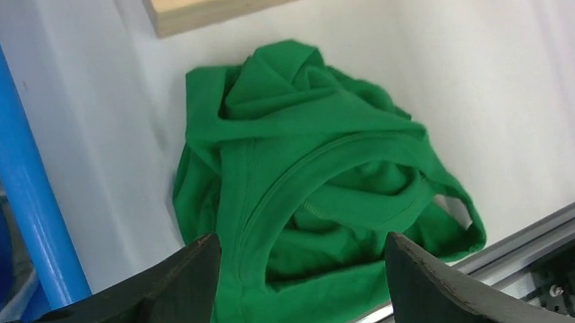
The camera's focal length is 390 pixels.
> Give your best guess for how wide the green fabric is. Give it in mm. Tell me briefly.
The green fabric: about 205 mm.
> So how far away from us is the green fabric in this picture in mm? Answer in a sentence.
The camera is 272 mm from the green fabric.
